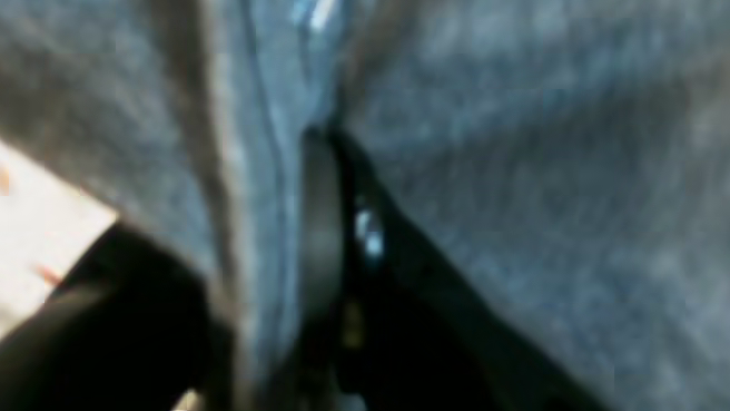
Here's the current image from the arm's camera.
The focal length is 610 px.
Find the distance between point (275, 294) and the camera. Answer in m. 0.094 m
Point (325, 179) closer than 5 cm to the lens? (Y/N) N
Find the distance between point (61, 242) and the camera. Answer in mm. 133 mm
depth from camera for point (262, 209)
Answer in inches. 3.8 in
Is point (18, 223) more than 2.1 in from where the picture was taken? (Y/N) Y
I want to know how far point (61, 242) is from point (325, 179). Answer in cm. 7.4 cm
